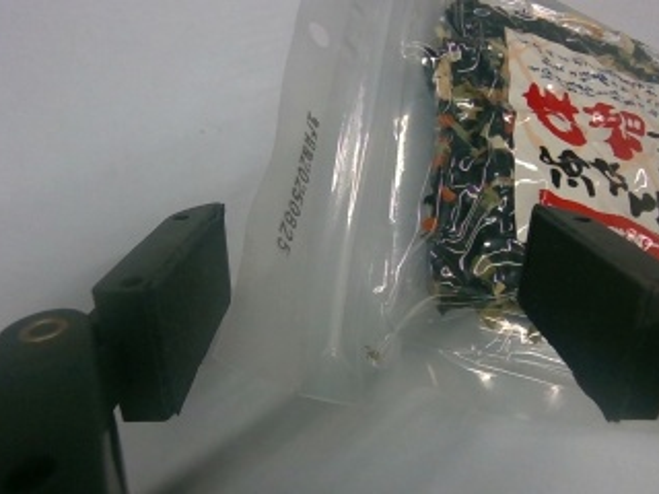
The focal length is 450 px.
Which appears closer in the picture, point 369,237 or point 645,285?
point 645,285

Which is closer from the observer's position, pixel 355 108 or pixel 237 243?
pixel 237 243

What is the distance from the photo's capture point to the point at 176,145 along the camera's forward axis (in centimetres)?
12.7

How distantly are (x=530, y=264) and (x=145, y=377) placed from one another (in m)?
0.08

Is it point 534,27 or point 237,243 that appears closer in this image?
point 237,243

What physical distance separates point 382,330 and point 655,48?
0.24m

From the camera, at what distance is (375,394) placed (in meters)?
0.11

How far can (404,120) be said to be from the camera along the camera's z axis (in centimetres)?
15.6

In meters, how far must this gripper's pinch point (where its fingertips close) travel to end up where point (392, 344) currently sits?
0.03

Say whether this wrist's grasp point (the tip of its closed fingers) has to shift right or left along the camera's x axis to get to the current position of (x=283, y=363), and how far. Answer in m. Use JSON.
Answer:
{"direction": "left", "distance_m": 0.020}

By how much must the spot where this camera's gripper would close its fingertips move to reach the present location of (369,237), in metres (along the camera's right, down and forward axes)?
(0.002, 0.002, 0.022)

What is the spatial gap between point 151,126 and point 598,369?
0.405ft

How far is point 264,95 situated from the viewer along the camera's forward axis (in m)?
0.14

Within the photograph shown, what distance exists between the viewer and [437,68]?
15.0cm

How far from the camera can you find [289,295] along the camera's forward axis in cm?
11.5

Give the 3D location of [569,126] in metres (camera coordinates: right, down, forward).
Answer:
(0.082, -0.041, 0.148)

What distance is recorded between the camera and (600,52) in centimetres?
17.9

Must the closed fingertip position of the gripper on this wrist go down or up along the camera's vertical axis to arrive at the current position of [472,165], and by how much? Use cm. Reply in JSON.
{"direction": "up", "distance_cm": 2.0}

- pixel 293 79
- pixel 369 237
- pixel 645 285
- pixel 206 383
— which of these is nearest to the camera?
pixel 645 285

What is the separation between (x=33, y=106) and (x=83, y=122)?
0.01 metres

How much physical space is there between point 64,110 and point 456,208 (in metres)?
0.11

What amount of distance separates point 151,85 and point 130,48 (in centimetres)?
1.6

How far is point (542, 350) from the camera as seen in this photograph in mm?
120

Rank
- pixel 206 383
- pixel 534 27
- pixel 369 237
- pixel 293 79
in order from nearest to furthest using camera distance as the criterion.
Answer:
pixel 206 383 < pixel 369 237 < pixel 293 79 < pixel 534 27

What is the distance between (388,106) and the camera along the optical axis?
0.16 m

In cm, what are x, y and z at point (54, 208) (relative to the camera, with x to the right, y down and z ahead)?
(-6.6, -0.9, 11.0)

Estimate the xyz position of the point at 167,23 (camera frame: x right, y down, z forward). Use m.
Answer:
(-0.053, -0.073, 0.147)
